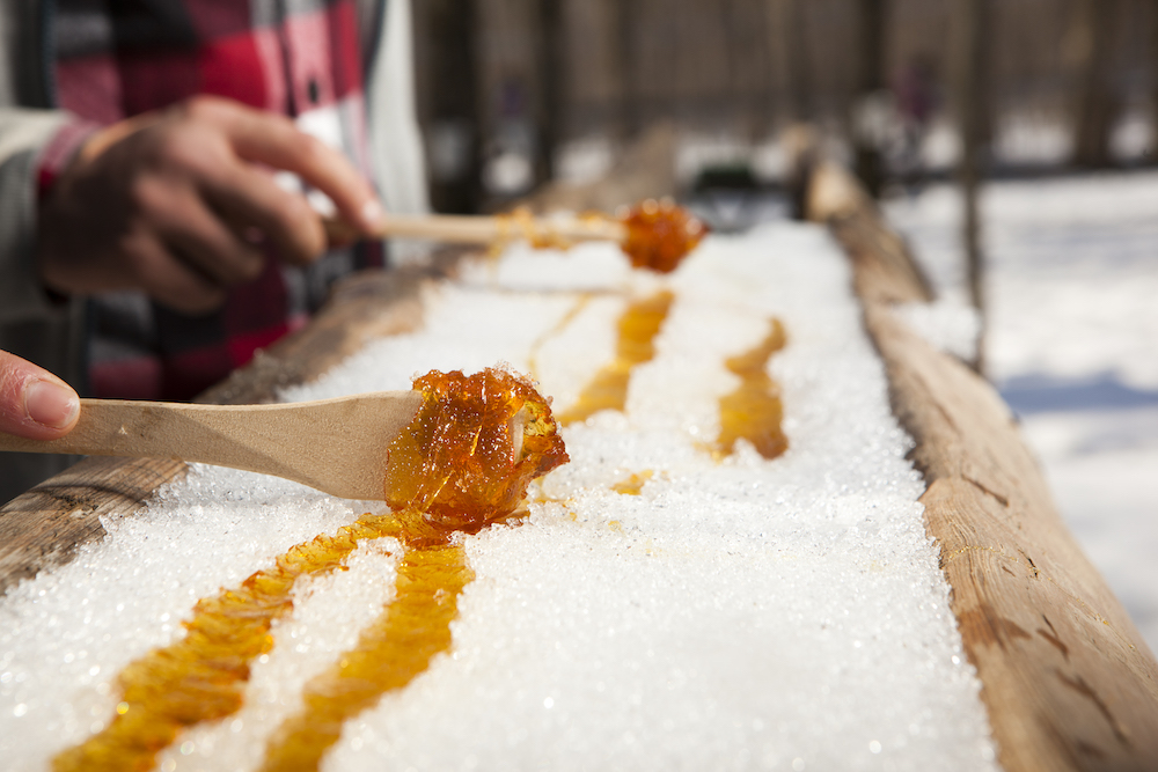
Tell me the width of the maple syrup strip on snow at column 754, row 401 in the real world.
About 2.2 centimetres
Please estimate the real-world length of the wooden spoon at column 483, row 228, taking its longest visible dimension.
About 14.8 centimetres
Which object lies further away from the lens, the wooden spoon at column 483, row 228 or the maple syrup strip on snow at column 754, row 401?
The wooden spoon
